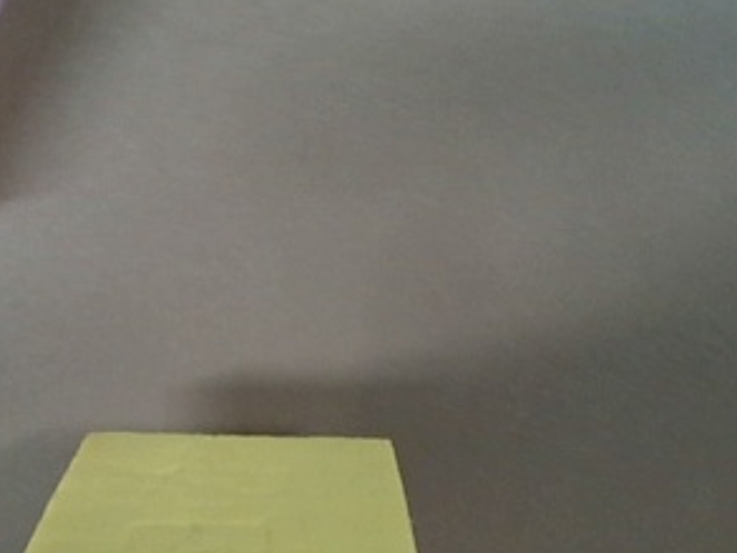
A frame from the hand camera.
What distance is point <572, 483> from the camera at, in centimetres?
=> 23.9 cm
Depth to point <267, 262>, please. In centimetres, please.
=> 22.2 cm
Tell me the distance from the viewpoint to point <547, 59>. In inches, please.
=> 8.7 in
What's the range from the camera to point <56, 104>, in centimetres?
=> 21.1 cm
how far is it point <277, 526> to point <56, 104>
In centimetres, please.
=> 11.0 cm
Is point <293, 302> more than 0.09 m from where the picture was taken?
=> Yes
